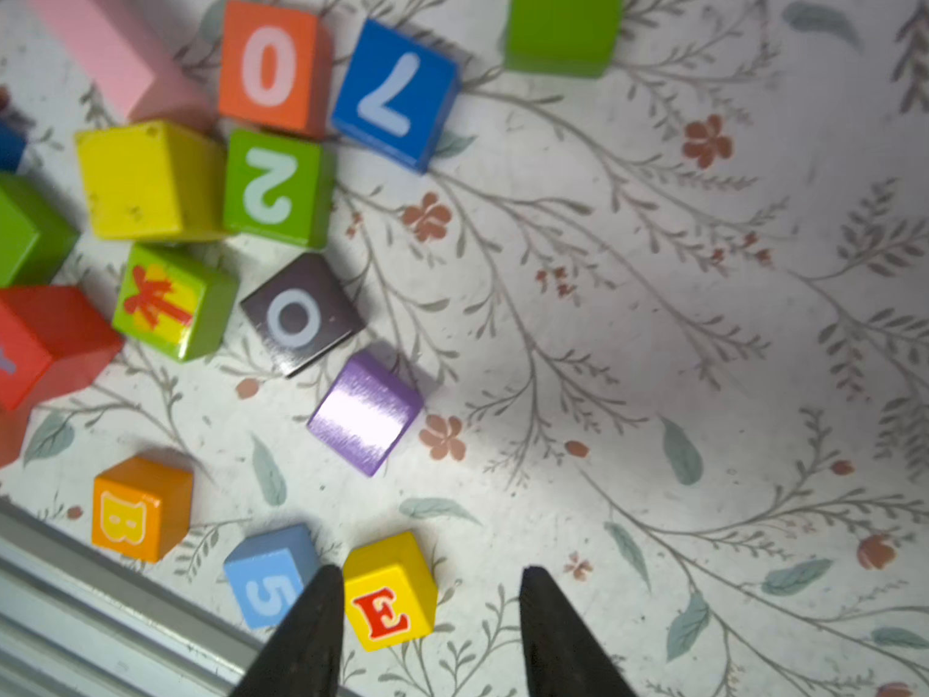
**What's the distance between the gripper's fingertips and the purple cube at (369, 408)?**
6.2 cm

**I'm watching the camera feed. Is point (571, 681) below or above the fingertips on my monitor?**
Below

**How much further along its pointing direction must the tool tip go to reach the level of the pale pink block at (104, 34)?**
7.7 cm

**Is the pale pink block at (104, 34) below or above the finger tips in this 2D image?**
Above

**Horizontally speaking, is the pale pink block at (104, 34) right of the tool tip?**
No

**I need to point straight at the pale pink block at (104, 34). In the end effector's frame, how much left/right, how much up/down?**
9.2 cm to the left, then 11.3 cm up

